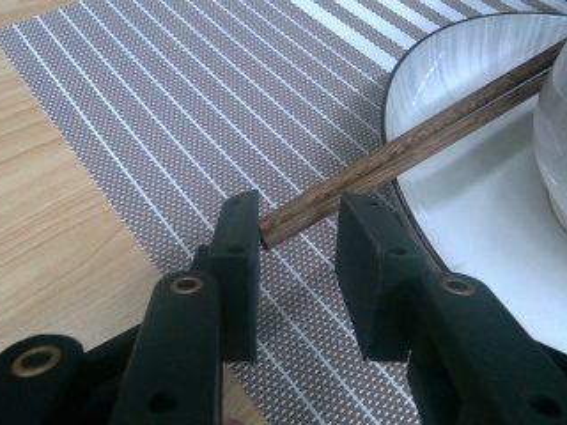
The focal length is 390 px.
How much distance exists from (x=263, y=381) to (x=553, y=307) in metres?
0.102

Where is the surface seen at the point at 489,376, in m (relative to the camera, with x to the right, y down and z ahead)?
(0.027, 0.022, 0.052)

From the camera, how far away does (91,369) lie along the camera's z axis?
0.202ft

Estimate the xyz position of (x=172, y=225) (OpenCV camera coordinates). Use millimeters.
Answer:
(-43, 5, 146)

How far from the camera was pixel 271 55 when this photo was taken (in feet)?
0.664

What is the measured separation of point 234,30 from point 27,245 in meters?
0.151

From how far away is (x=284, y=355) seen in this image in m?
0.126

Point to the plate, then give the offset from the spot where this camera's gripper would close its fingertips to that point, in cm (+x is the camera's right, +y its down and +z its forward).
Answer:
(456, 204), offset (6.4, -1.1, 4.0)

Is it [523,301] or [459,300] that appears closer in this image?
[459,300]

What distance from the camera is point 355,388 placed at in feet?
0.402

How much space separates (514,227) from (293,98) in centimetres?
11.0

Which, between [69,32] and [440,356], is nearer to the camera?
[440,356]

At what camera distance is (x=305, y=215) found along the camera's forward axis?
0.104m

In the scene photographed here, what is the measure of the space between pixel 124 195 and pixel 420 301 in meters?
0.121

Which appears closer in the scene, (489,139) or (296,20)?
(489,139)

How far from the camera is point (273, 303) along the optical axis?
0.134 meters

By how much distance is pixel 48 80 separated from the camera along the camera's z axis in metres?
0.180

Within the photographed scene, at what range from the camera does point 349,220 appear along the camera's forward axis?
94 millimetres
